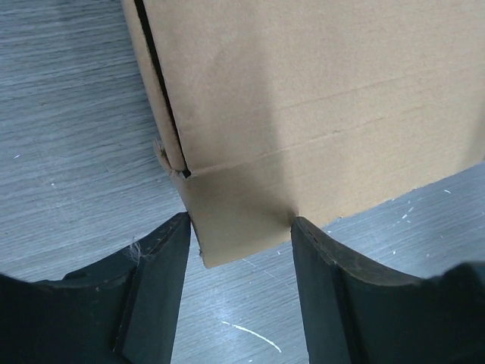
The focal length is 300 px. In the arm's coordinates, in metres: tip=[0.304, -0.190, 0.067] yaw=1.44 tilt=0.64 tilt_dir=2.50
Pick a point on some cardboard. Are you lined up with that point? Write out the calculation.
Cardboard: pixel (312, 109)
Spot straight below the gripper: (238, 217)
Error right in the image ~ 0.029 m
Error up in the image ~ 0.053 m
Image right, in the arm's axes = (cos(yaw), sin(yaw)) = (cos(1.44), sin(1.44)) = (0.130, 0.991)
Image up, in the arm's axes = (-sin(yaw), cos(yaw)) = (-0.991, 0.130)
Move = error right * image right + error up * image up = 0.029 * (0.130, 0.991) + 0.053 * (-0.991, 0.130) = (-0.049, 0.036) m
Target = tip + move = (0.304, -0.190) + (-0.049, 0.036) = (0.255, -0.154) m
Distance to move = sqrt((-0.049)**2 + 0.036**2) = 0.061 m
Lined up (within 0.02 m)? 0.061 >= 0.02, so no
